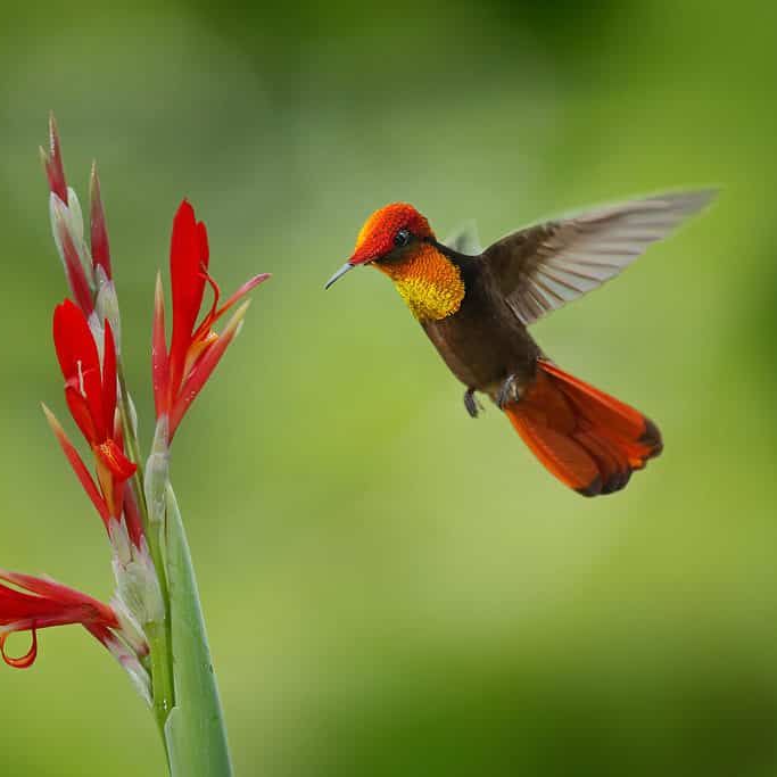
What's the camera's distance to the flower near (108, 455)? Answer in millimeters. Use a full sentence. Measured from the camera, the flower near (108, 455) is 323 mm away.
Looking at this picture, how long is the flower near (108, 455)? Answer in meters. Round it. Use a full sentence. In the real world, the longest dimension of the flower near (108, 455) is about 0.06 m.
